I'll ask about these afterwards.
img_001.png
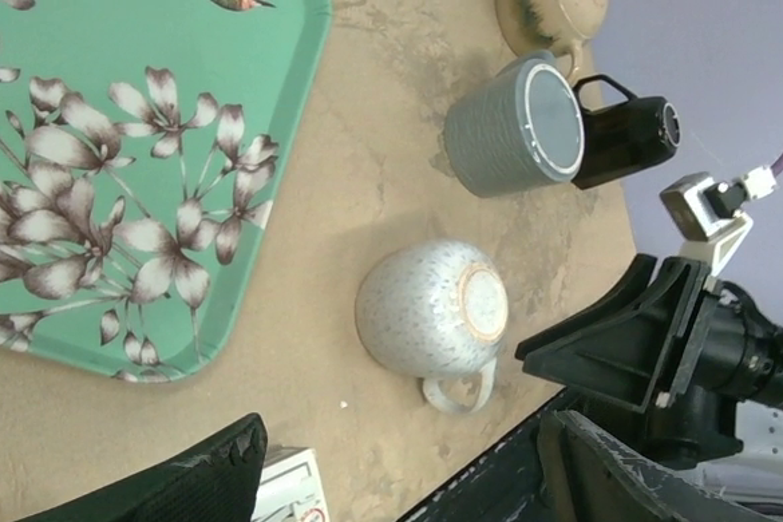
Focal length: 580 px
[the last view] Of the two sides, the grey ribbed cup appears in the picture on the right.
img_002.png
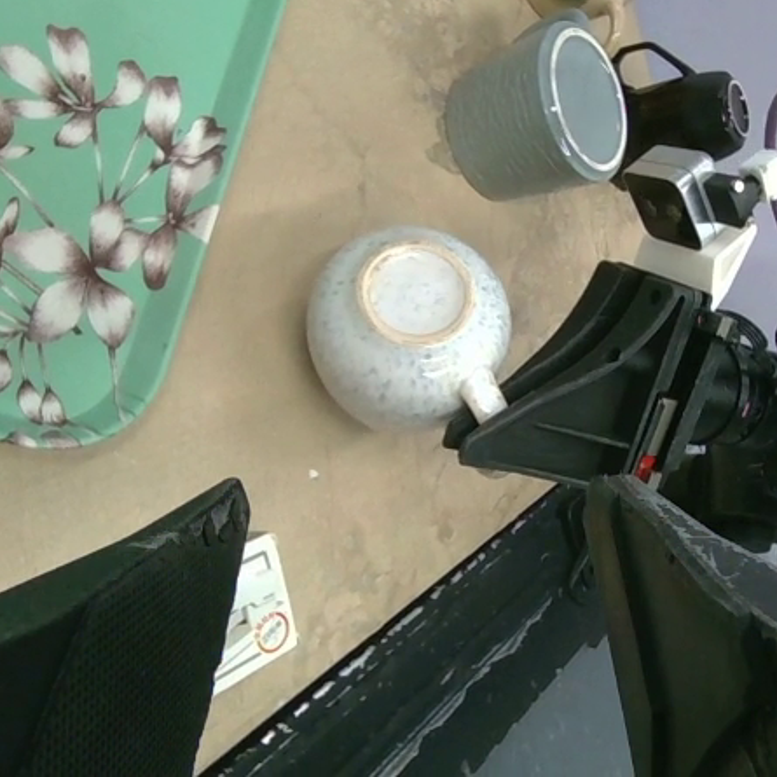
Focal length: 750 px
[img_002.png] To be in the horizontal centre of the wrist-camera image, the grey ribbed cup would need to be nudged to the left.
